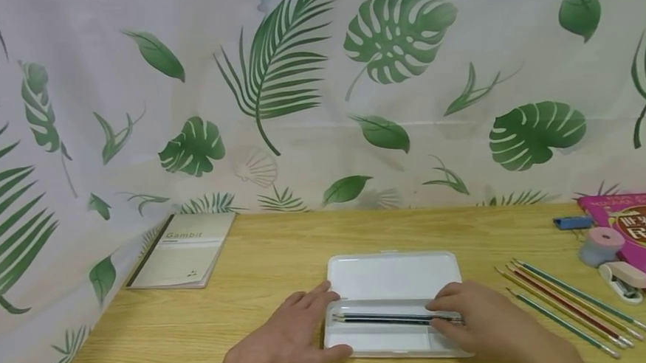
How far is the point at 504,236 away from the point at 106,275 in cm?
67.1

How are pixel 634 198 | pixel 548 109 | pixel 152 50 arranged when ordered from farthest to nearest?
pixel 634 198
pixel 548 109
pixel 152 50

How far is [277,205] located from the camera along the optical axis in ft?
2.53

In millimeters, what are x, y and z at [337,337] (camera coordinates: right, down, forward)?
(21, 239, 517)

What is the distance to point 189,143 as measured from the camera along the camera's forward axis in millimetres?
684

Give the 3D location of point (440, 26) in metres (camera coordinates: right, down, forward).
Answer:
(0.156, -0.229, 0.522)

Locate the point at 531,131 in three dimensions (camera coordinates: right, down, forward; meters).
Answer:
(0.331, -0.088, 0.613)

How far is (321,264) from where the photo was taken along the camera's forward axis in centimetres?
65.5

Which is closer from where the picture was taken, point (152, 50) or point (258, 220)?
point (152, 50)

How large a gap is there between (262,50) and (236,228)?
383 millimetres

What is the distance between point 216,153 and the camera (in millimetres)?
682

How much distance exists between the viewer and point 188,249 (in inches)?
28.16

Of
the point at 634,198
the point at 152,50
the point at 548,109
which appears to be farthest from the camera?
the point at 634,198

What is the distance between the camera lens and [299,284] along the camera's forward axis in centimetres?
62.0

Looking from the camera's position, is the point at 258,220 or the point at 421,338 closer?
the point at 421,338

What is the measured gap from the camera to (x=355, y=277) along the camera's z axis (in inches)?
23.00

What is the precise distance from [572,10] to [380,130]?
29.7 centimetres

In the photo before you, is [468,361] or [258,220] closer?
[468,361]

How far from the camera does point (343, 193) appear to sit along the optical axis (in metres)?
0.74

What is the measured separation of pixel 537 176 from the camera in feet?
2.22

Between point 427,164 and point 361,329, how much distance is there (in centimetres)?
33.1

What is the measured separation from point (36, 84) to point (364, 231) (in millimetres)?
556

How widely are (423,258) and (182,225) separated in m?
0.49
